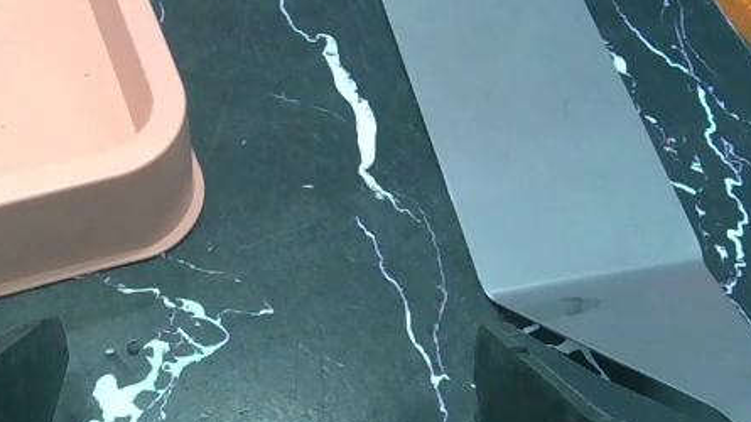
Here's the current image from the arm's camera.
Relative to the end effector, the flat scraper @ (547, 124) falls on the right.
The flat scraper @ (547, 124) lies ahead of the gripper tips, along the gripper axis, by 8.9 cm.
